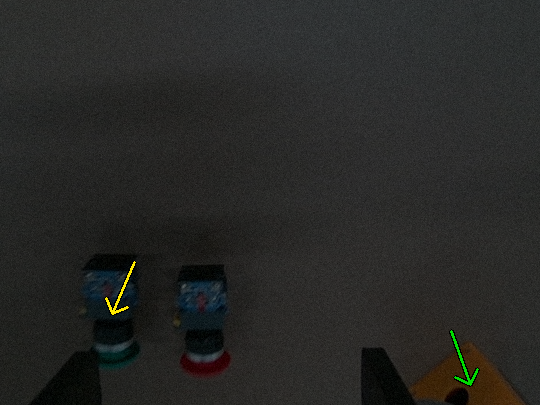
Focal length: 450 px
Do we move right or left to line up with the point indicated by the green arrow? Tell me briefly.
Hmm, right.
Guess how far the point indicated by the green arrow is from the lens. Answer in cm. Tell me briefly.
Somewhere near 33.8 centimetres.
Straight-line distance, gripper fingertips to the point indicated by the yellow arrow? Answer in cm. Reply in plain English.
Around 18.7 centimetres to the point indicated by the yellow arrow.
